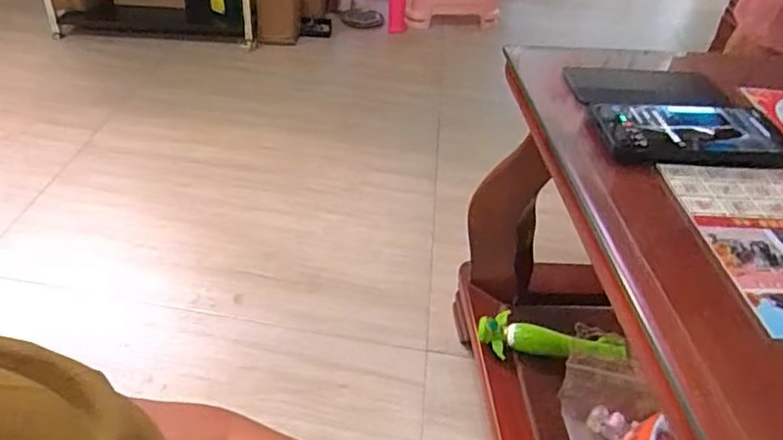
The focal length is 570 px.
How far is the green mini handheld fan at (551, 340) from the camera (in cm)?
76.6
